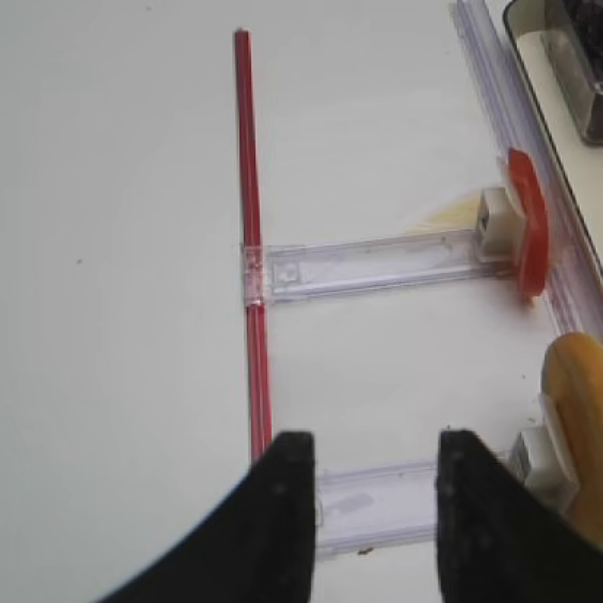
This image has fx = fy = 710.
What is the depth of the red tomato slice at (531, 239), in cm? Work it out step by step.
True span ≈ 7.0 cm
Edge pixels: (525, 154), (536, 295)
Apparent span = sqrt((536 - 525)^2 + (295 - 154)^2) = 141 px
Distance = focal length * true span / apparent span = 710 * 7.0 / 141 = 35.2 cm
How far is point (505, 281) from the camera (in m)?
0.380
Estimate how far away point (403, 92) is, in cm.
46.9
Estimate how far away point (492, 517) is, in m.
0.087
